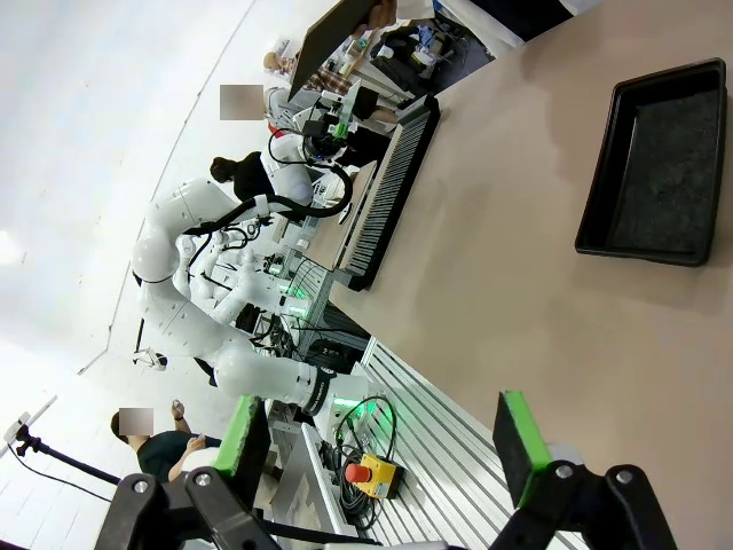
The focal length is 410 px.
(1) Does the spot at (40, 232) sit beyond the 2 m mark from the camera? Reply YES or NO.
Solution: YES.
